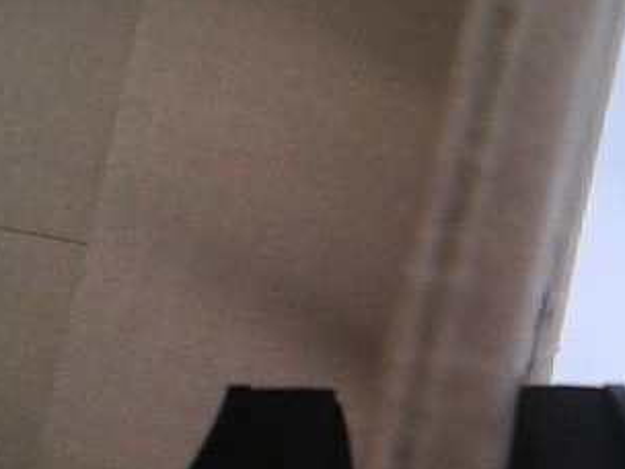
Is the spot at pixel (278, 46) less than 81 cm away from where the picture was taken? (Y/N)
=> Y
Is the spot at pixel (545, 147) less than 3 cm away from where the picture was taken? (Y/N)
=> N
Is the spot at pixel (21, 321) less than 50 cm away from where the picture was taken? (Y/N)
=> Y
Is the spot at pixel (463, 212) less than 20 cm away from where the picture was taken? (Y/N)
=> Y
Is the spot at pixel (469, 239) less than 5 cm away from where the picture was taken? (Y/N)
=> N
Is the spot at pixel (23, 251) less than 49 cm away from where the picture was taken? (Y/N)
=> Y
